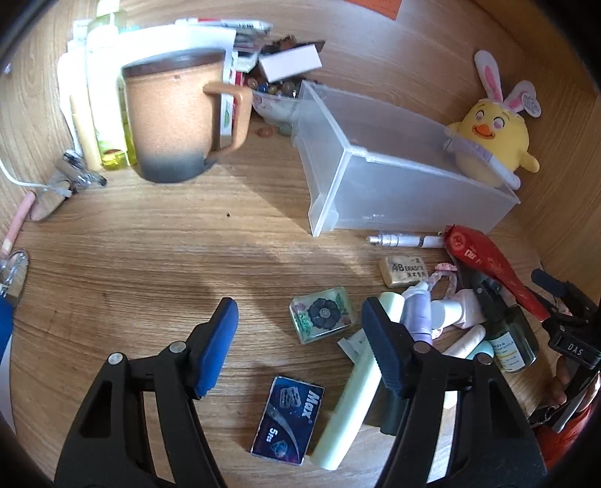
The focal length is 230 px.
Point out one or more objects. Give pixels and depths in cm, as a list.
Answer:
- brown mug (173, 120): 13.4 cm
- blue Max box (287, 420): 9.1 cm
- flower-print block (322, 313): 12.9 cm
- pen (402, 240): 18.3 cm
- eraser (404, 270): 16.2 cm
- pale green tube (353, 398): 9.1 cm

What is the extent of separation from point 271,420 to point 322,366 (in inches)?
1.77

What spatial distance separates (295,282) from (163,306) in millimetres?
88

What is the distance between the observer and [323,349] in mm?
127

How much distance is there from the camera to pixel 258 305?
0.137 metres

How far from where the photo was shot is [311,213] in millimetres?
183

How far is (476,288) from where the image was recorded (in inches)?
6.03

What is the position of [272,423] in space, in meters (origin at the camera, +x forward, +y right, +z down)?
(0.088, -0.014, 0.090)

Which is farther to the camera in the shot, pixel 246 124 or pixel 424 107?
pixel 424 107

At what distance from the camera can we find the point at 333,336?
133 millimetres

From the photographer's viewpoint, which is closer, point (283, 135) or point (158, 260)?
point (158, 260)

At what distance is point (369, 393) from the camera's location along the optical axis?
0.303 ft

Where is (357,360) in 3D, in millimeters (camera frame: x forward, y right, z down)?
(106, 30, 61)

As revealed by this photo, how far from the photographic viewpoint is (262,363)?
11.5 cm

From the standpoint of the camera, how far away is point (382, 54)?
263 millimetres

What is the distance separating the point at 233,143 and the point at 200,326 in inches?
5.31

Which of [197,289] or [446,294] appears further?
[446,294]

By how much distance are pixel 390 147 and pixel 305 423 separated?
0.332m
